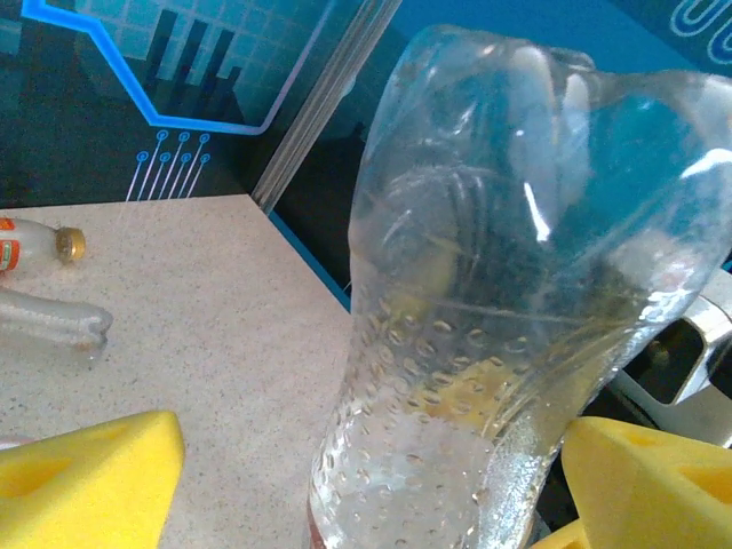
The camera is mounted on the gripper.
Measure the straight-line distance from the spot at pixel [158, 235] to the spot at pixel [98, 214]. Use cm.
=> 8.3 cm.
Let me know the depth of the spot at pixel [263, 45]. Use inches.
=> 25.0 in.
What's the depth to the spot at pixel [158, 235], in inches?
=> 26.6 in.
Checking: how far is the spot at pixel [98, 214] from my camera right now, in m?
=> 0.635 m.
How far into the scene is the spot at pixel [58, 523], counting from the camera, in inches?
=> 2.3 in.
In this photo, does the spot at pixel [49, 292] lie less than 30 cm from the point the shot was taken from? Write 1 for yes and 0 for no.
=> 0
